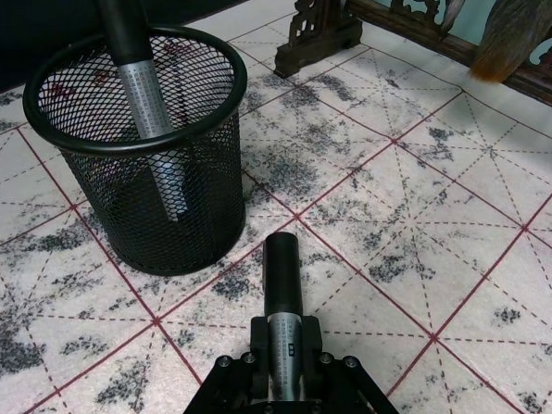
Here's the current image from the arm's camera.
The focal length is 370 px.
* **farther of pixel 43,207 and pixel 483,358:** Pixel 43,207.
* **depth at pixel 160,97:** 18 centimetres.
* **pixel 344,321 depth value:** 19 centimetres.
